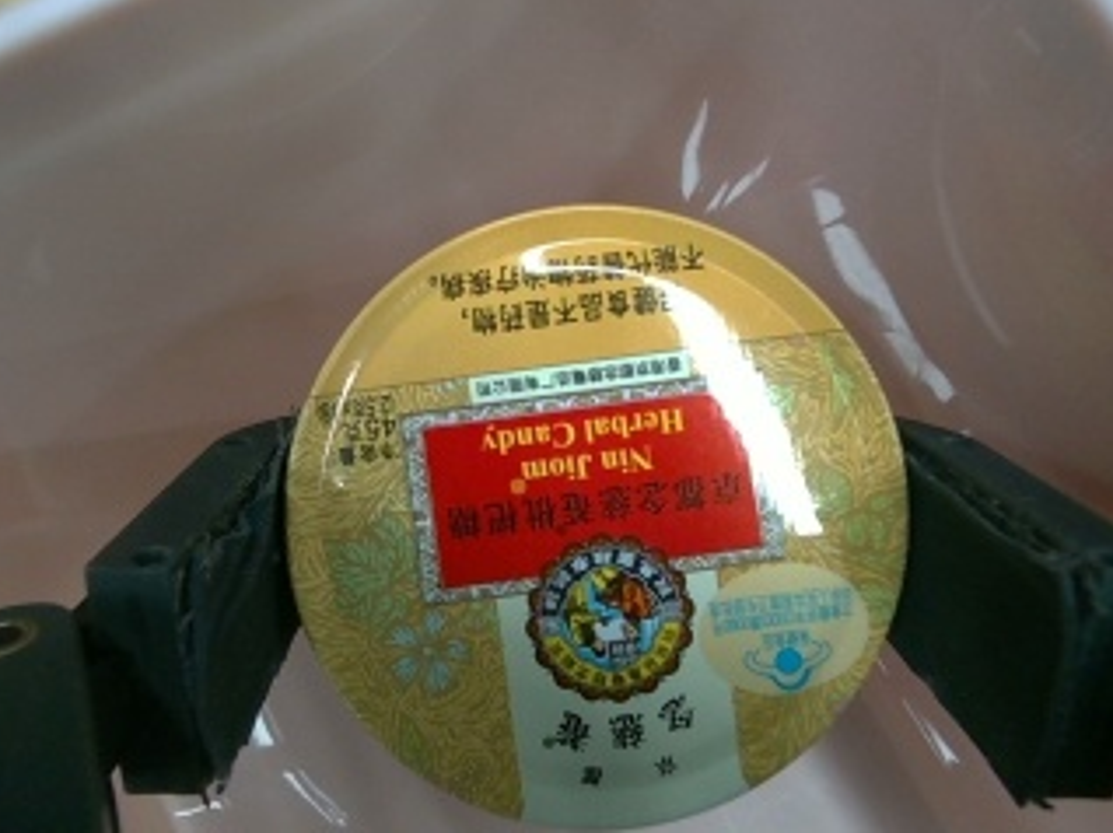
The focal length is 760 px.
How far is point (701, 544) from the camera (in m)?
0.08
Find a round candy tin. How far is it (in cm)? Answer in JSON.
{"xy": [596, 474], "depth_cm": 7.6}
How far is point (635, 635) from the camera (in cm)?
7.6
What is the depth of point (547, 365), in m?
0.08
